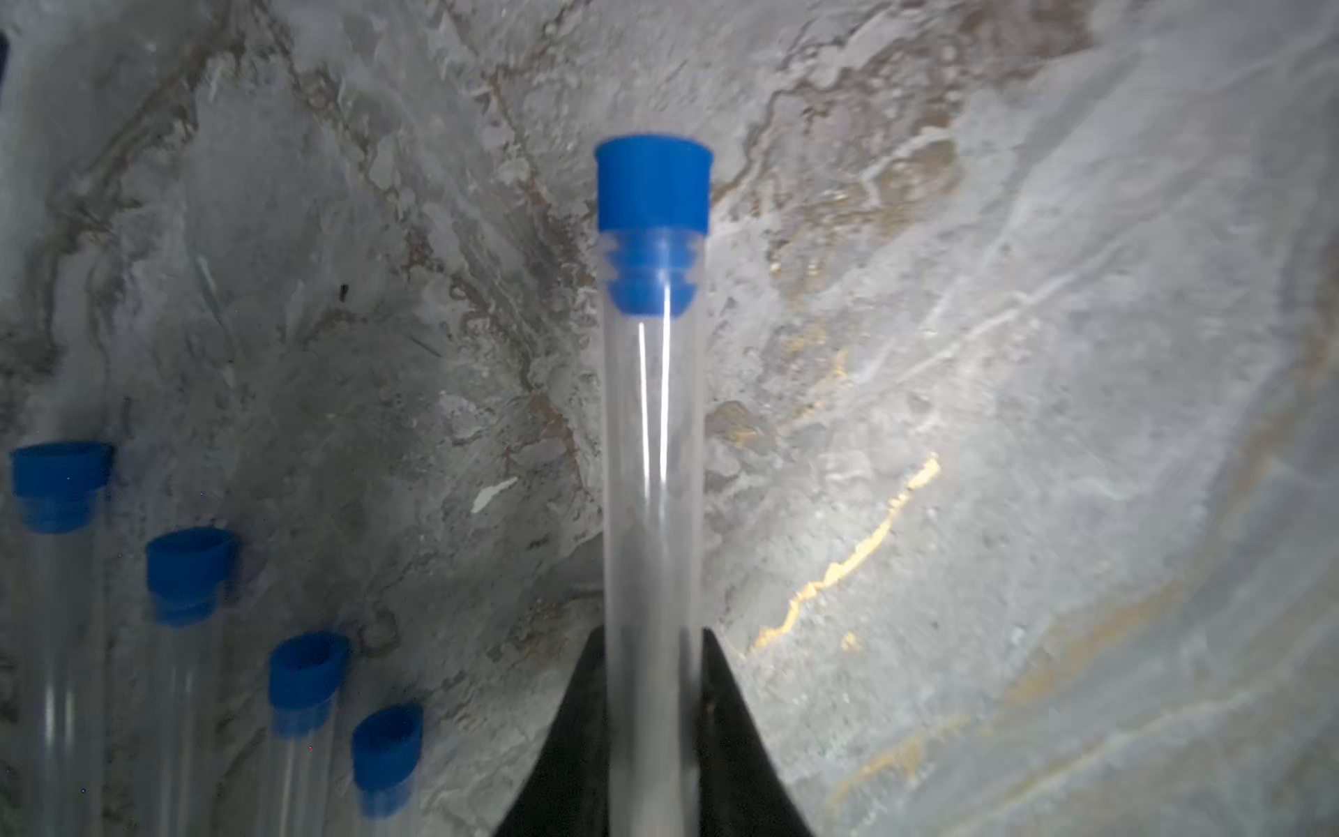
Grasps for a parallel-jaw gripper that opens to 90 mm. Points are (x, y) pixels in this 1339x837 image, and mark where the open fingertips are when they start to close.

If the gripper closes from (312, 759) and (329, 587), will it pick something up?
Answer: Yes

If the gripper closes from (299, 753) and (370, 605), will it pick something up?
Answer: Yes

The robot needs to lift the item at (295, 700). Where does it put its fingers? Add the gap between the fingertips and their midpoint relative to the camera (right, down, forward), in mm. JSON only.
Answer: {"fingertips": [[317, 792], [326, 552]], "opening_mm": 65, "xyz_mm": [-92, 71, 126]}

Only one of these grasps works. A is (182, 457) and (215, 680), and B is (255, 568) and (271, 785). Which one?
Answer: A

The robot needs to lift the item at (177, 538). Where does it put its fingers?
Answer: [[120, 585], [310, 552]]

